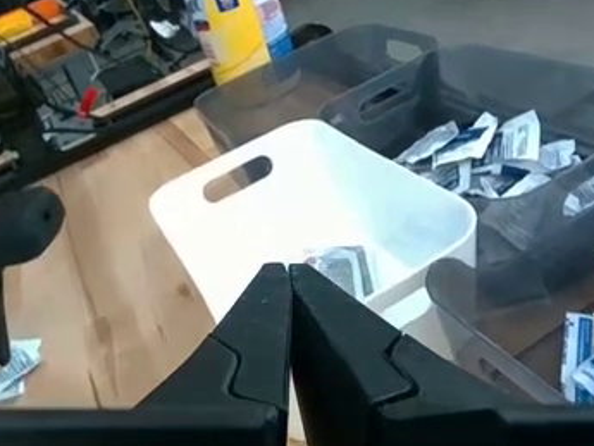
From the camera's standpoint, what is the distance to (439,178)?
402 mm

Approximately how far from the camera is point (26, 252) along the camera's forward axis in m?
0.344

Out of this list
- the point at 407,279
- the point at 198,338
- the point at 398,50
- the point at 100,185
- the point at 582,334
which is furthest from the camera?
the point at 100,185

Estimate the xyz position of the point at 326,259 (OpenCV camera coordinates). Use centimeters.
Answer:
(1.9, 2.4, 38.6)

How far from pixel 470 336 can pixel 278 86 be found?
0.382m

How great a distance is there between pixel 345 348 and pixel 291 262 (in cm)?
33.9

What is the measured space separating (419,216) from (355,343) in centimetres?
26.1

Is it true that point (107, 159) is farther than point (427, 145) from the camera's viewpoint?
Yes

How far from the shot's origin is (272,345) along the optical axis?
73mm

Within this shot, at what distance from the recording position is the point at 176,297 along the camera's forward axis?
0.422 metres

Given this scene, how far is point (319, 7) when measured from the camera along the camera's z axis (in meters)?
4.142

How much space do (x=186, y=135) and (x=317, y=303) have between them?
2.033ft

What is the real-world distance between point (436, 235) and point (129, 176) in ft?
1.361

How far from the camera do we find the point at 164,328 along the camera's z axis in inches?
15.67

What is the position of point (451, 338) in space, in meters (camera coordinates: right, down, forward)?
(0.067, 0.050, 0.255)

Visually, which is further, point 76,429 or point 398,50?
point 398,50

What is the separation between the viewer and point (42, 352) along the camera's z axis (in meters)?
0.411

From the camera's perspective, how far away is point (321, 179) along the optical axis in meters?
0.427

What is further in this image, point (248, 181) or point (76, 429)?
point (248, 181)

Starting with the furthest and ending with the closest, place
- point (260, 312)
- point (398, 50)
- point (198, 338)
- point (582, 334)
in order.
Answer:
point (398, 50)
point (198, 338)
point (582, 334)
point (260, 312)

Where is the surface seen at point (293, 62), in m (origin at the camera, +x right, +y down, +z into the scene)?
(-0.004, -0.161, 0.560)

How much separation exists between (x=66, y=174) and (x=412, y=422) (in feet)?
2.313

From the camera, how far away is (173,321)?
0.401 m
